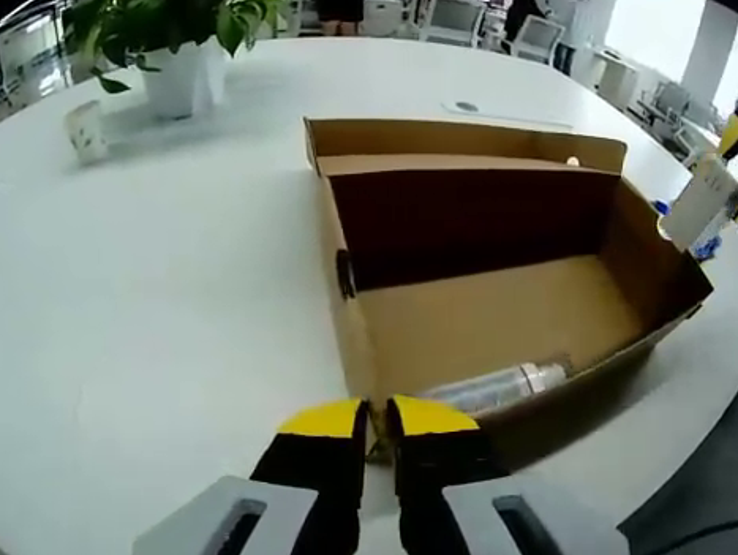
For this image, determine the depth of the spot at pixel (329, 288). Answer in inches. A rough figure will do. 10 in
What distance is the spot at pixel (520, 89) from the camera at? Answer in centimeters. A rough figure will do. 66 cm
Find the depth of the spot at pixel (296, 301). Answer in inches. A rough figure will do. 10 in
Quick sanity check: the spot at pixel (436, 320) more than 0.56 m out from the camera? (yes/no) no
